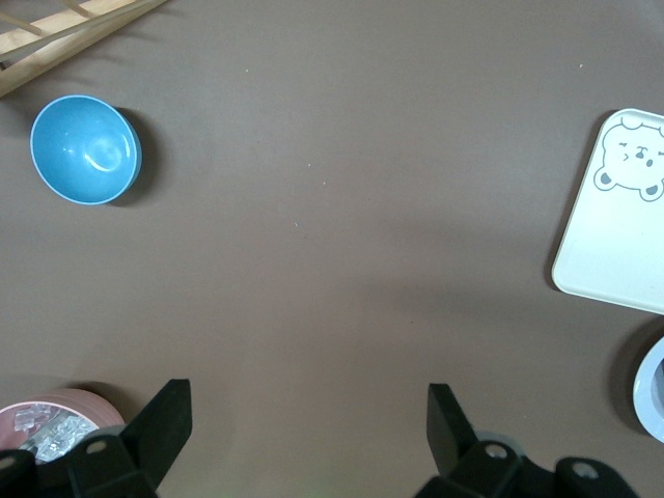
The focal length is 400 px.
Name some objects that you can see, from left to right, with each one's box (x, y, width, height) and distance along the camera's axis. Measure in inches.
1. pink bowl: [0, 389, 125, 61], 22.4 in
2. wooden rack: [0, 0, 166, 98], 20.0 in
3. blue bowl: [30, 95, 112, 109], 21.4 in
4. white tray: [552, 109, 112, 205], 23.1 in

